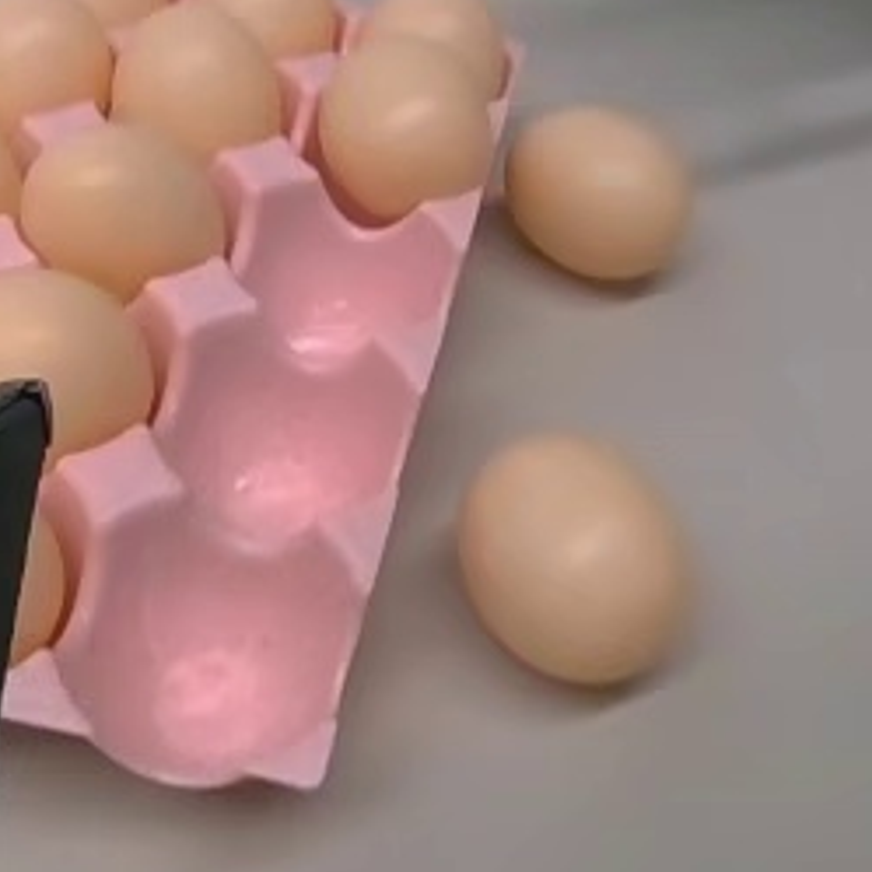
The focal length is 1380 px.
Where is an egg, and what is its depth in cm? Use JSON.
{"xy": [572, 548], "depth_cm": 22.8}
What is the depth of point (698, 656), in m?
0.246
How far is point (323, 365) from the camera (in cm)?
26.5
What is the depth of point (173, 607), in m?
0.227
